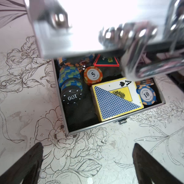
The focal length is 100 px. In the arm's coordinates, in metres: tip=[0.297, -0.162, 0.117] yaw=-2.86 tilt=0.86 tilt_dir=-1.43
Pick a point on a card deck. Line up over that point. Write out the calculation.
Card deck: at (114, 98)
Where the gripper would land: (79, 141)
Gap right in the picture ≈ 0.061 m
Gap up in the picture ≈ 0.071 m
Picture right, in the arm's axes = (cos(yaw), sin(yaw)) = (cos(-2.86), sin(-2.86)) = (-0.961, -0.278)
Picture up, in the arm's axes = (-sin(yaw), cos(yaw)) = (0.278, -0.961)
Move = gap right × picture right + gap up × picture up = 0.061 × (-0.961, -0.278) + 0.071 × (0.278, -0.961) = (-0.039, -0.085) m
Goal = tip + move = (0.297, -0.162) + (-0.039, -0.085) = (0.258, -0.247) m
Length of the move = √((-0.039)² + (-0.085)²) = 0.094 m
Lined up already (within 0.02 m)? 0.094 ≥ 0.02, so no
